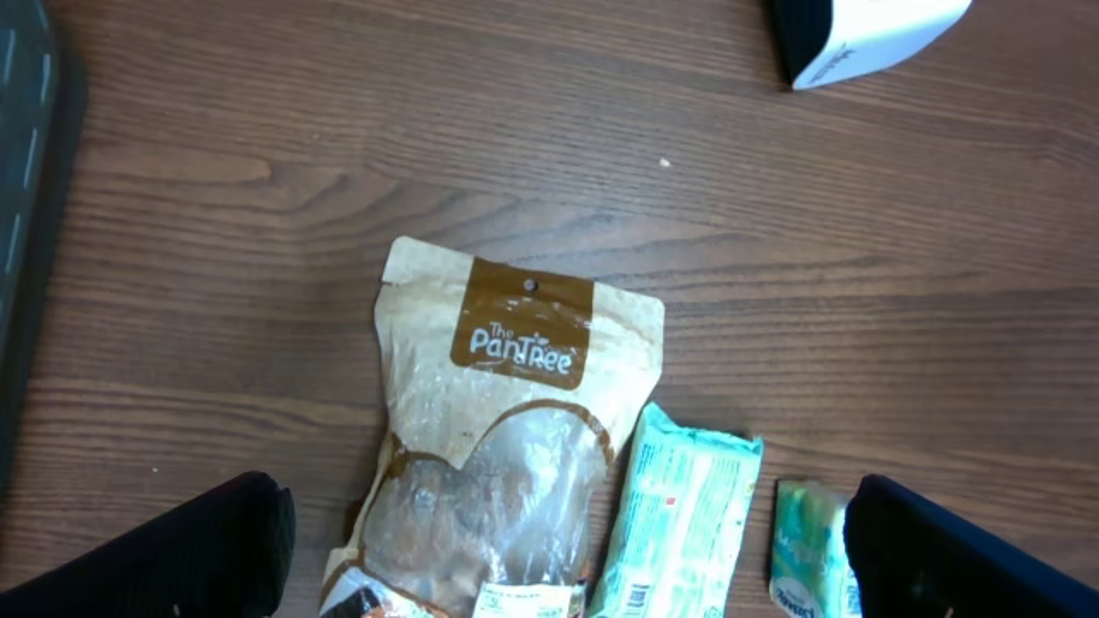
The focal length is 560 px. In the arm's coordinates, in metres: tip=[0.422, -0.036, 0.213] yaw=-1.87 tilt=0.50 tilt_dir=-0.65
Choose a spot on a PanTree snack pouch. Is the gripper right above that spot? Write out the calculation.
PanTree snack pouch: at (524, 349)
Spot straight below the gripper: (480, 381)
Offset right in the image ~ 0.022 m
Offset up in the image ~ 0.015 m
Image right, in the arm's axes = (cos(yaw), sin(yaw)) = (cos(-1.87), sin(-1.87)) = (-0.295, -0.956)
Image up, in the arm's axes = (-sin(yaw), cos(yaw)) = (0.956, -0.295)
Move = offset right * image right + offset up * image up = 0.022 * (-0.295, -0.956) + 0.015 * (0.956, -0.295) = (0.008, -0.025) m
Goal = tip + move = (0.422, -0.036) + (0.008, -0.025) = (0.430, -0.061) m
Distance to move = sqrt(0.008**2 + (-0.025)**2) = 0.026 m
Lined up (within 0.02 m)? 0.026 >= 0.02, so no
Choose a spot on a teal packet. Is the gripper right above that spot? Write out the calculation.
Teal packet: at (677, 534)
Spot straight below the gripper: (480, 381)
Offset right in the image ~ 0.110 m
Offset up in the image ~ -0.088 m
Image right, in the arm's axes = (cos(yaw), sin(yaw)) = (cos(-1.87), sin(-1.87)) = (-0.295, -0.956)
Image up, in the arm's axes = (-sin(yaw), cos(yaw)) = (0.956, -0.295)
Move = offset right * image right + offset up * image up = 0.110 * (-0.295, -0.956) + (-0.088) * (0.956, -0.295) = (-0.117, -0.079) m
Goal = tip + move = (0.422, -0.036) + (-0.117, -0.079) = (0.305, -0.115) m
Distance to move = sqrt((-0.117)**2 + (-0.079)**2) = 0.141 m
Lined up (within 0.02 m)? 0.141 >= 0.02, so no
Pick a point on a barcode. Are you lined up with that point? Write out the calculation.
Barcode: at (639, 591)
Spot straight below the gripper: (480, 381)
Offset right in the image ~ 0.088 m
Offset up in the image ~ -0.117 m
Image right, in the arm's axes = (cos(yaw), sin(yaw)) = (cos(-1.87), sin(-1.87)) = (-0.295, -0.956)
Image up, in the arm's axes = (-sin(yaw), cos(yaw)) = (0.956, -0.295)
Move = offset right * image right + offset up * image up = 0.088 * (-0.295, -0.956) + (-0.117) * (0.956, -0.295) = (-0.138, -0.050) m
Goal = tip + move = (0.422, -0.036) + (-0.138, -0.050) = (0.284, -0.086) m
Distance to move = sqrt((-0.138)**2 + (-0.050)**2) = 0.147 m
Lined up (within 0.02 m)? 0.147 >= 0.02, so no
